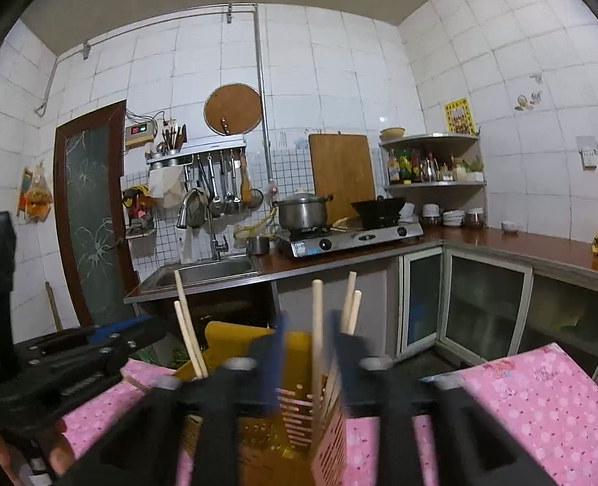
From this vantage point, how far off is pixel <323, 414>? Measure in feet. -> 0.5 feet
Check whether the distance from the camera to pixel <246, 290> is below 6 feet. Return a boolean. -> true
farther from camera: pixel <383, 335> or pixel <283, 409>? -> pixel <383, 335>
Find the depth of pixel <278, 256>. Measure in feet. -> 4.0 feet
I'm checking: pixel <461, 132> further than 3 feet from the camera? Return a boolean. -> true
How far is pixel <246, 290> to pixel <377, 178>? Measure in feet. -> 4.0 feet
